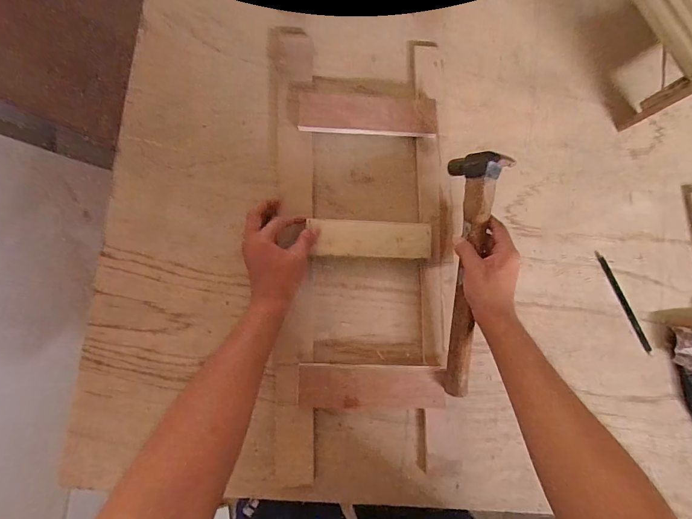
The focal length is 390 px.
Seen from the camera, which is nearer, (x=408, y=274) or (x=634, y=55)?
(x=408, y=274)

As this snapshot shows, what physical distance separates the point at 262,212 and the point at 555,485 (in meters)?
0.431

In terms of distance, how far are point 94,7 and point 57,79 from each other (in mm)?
196

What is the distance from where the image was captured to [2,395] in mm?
834

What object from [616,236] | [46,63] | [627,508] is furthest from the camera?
[46,63]

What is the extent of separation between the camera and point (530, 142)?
584 mm

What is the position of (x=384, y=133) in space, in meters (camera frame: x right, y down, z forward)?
(0.056, -0.182, 0.556)

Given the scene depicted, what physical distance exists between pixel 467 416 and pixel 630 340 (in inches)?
10.74

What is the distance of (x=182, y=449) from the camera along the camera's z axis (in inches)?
12.13

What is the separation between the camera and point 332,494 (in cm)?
52.2

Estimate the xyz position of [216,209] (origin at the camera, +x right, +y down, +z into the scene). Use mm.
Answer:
(-178, -70, 544)

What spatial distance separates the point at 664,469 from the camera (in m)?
0.545

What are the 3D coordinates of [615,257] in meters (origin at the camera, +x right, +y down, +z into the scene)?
(0.409, -0.003, 0.572)

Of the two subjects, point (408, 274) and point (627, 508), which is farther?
point (408, 274)

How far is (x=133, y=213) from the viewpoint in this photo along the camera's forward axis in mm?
527

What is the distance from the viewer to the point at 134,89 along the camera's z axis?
0.544 metres

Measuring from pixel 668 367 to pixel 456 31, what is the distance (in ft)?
1.949

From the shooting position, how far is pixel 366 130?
0.554 m

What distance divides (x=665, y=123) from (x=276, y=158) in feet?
2.024

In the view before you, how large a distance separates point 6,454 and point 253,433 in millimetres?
688

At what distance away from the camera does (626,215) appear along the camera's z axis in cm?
57.7

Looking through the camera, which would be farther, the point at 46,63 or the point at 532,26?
the point at 46,63

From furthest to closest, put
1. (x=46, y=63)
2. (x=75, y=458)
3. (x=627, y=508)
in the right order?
(x=46, y=63), (x=75, y=458), (x=627, y=508)
